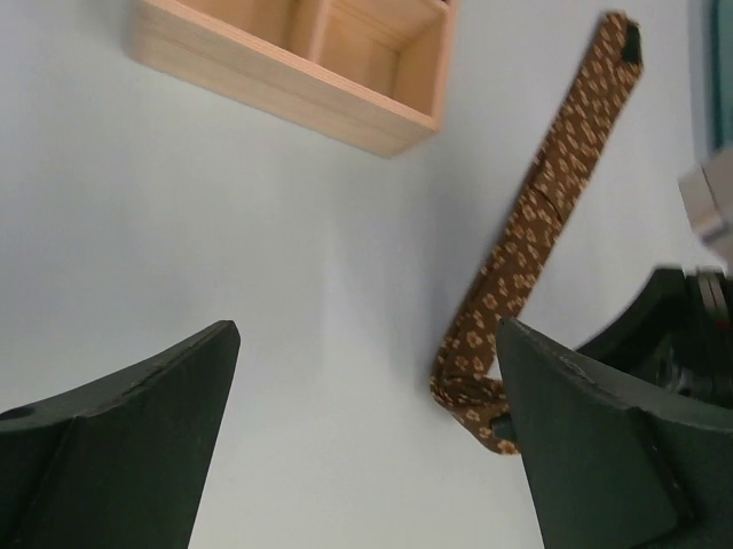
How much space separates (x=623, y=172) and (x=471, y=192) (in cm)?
20.7

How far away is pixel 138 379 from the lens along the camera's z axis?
95mm

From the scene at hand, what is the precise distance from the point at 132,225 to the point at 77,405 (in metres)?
0.165

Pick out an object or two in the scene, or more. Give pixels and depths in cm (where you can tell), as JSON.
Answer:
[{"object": "wooden box", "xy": [276, 86], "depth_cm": 23.4}, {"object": "brown tie", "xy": [550, 206]}]

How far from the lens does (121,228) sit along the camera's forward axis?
0.220 metres

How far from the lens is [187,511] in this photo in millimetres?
110

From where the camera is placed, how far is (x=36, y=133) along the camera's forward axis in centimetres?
20.7

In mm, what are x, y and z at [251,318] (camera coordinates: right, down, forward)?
(-66, 22, 247)

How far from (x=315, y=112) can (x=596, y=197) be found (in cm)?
28.3

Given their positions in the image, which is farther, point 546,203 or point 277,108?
point 546,203

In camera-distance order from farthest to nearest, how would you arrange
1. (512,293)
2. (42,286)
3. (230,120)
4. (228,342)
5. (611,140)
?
(611,140) > (512,293) > (230,120) > (42,286) > (228,342)

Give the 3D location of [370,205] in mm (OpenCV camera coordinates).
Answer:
(0, -46, 286)

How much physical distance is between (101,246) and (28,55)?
0.096 m

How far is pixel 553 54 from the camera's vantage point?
392mm

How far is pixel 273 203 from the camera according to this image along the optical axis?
0.844 ft

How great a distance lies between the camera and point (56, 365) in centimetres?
20.4

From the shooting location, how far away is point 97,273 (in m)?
0.214

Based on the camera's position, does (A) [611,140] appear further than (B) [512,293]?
Yes
